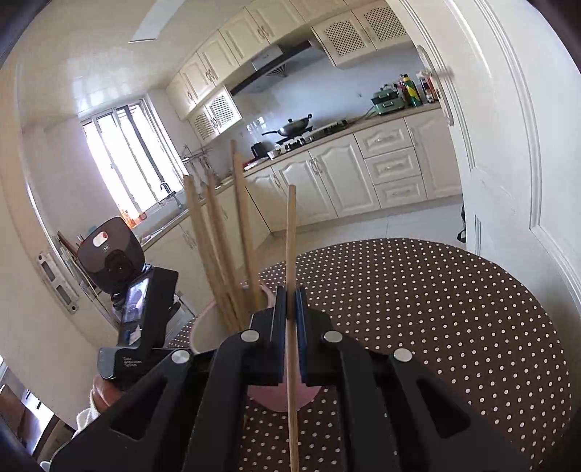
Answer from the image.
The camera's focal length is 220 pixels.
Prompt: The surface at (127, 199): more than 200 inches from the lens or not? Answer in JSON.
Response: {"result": false}

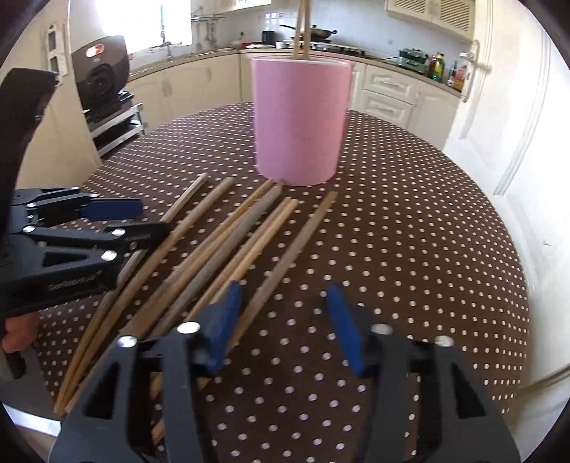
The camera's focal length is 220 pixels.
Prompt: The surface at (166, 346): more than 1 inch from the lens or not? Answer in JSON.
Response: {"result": true}

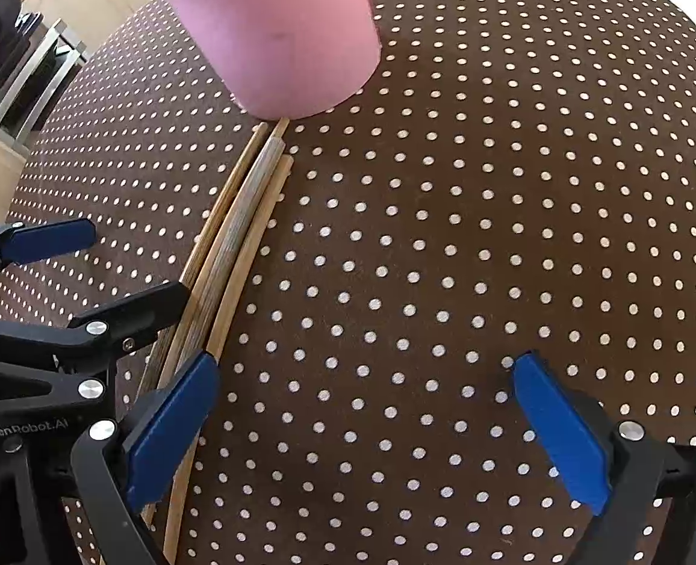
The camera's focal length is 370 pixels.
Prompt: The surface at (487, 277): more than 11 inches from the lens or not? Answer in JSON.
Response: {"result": false}

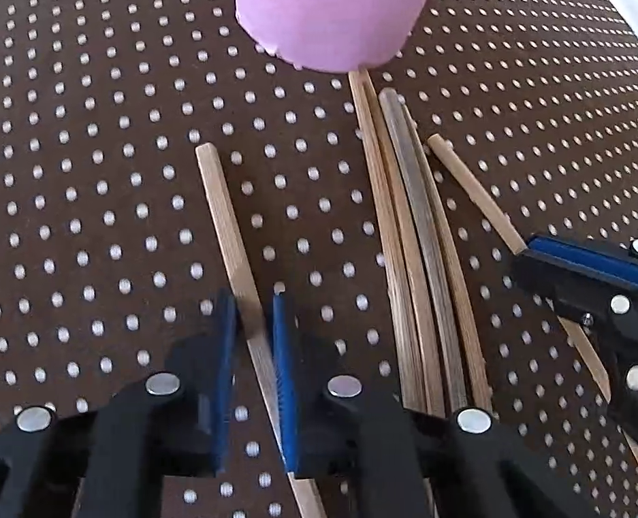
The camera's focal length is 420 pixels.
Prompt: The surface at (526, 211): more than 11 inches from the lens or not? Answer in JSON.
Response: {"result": false}

